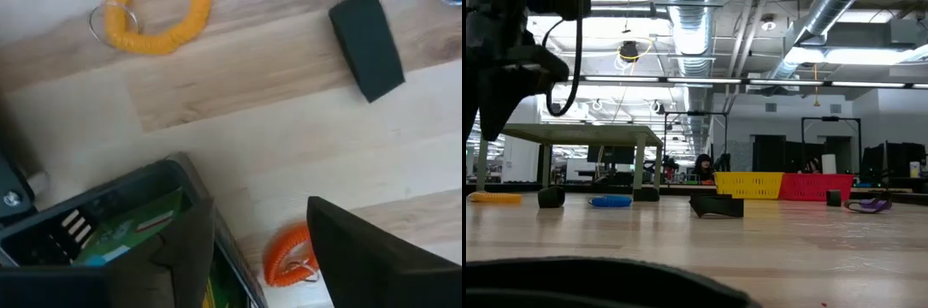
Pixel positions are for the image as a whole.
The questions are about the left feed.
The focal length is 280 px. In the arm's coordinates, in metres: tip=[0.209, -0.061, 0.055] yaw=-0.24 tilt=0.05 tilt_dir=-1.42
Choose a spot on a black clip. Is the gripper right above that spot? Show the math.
Black clip: pixel (367, 46)
Spot straight below the gripper: (253, 143)
Error right in the picture ≈ 0.056 m
Error up in the picture ≈ 0.058 m
Picture right, in the arm's axes = (cos(yaw), sin(yaw)) = (cos(-0.24), sin(-0.24)) = (0.971, -0.238)
Picture up, in the arm's axes = (-sin(yaw), cos(yaw)) = (0.238, 0.971)
Move = error right × picture right + error up × picture up = 0.056 × (0.971, -0.238) + 0.058 × (0.238, 0.971) = (0.068, 0.043) m
New position = tip + move = (0.209, -0.061) + (0.068, 0.043) = (0.277, -0.018) m
Distance to move = √(0.068² + 0.043²) = 0.080 m
Lined up (within 0.02 m)? 0.080 ≥ 0.02, so no
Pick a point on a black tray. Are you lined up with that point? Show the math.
Black tray: pixel (23, 224)
Spot straight below the gripper: (253, 143)
Error right in the picture ≈ -0.117 m
Error up in the picture ≈ -0.023 m
Picture right, in the arm's axes = (cos(yaw), sin(yaw)) = (cos(-0.24), sin(-0.24)) = (0.971, -0.238)
Picture up, in the arm's axes = (-sin(yaw), cos(yaw)) = (0.238, 0.971)
Move = error right × picture right + error up × picture up = -0.117 × (0.971, -0.238) + (-0.023) × (0.238, 0.971) = (-0.119, 0.006) m
New position = tip + move = (0.209, -0.061) + (-0.119, 0.006) = (0.090, -0.055) m
Distance to move = √((-0.119)² + 0.006²) = 0.119 m
Lined up (within 0.02 m)? 0.119 ≥ 0.02, so no
